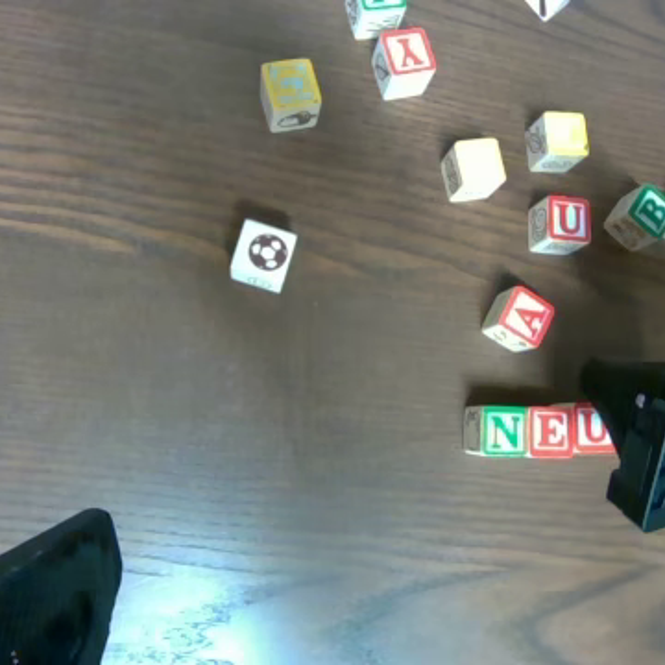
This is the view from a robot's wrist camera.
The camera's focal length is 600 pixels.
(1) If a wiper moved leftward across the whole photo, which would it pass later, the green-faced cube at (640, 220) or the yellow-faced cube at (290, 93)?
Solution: the yellow-faced cube
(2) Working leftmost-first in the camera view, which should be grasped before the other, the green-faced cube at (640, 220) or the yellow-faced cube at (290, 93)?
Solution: the yellow-faced cube
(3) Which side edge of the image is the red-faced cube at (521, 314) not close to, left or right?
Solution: left
